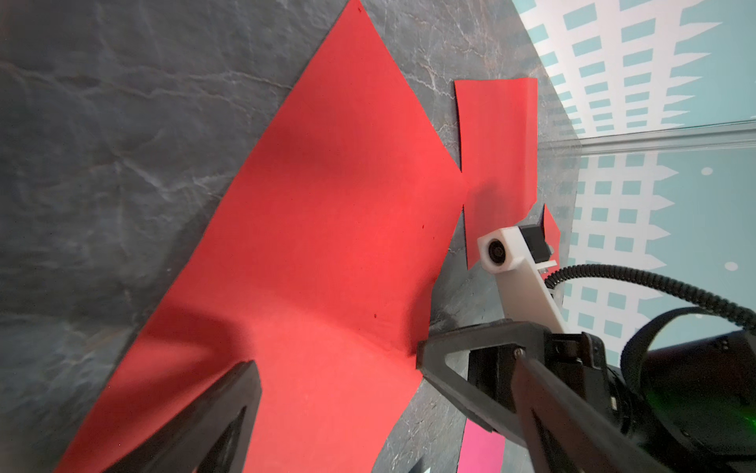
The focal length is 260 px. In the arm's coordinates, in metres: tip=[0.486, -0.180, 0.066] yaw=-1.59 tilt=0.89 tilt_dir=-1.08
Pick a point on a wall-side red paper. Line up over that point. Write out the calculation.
Wall-side red paper: at (300, 289)
Spot straight below the gripper: (311, 337)
Gap right in the picture ~ -0.006 m
Gap up in the picture ~ 0.023 m
Picture right, in the arm's axes = (cos(yaw), sin(yaw)) = (cos(-1.59), sin(-1.59)) = (-0.019, -1.000)
Picture up, in the arm's axes = (-sin(yaw), cos(yaw)) = (1.000, -0.019)
Move = gap right * picture right + gap up * picture up = -0.006 * (-0.019, -1.000) + 0.023 * (1.000, -0.019) = (0.023, 0.006) m
Target = tip + move = (0.486, -0.180) + (0.023, 0.006) = (0.509, -0.174) m
Length of the move = sqrt(0.023**2 + 0.006**2) = 0.024 m
Lined up before moving (within 0.02 m)? 0.024 >= 0.02, so no
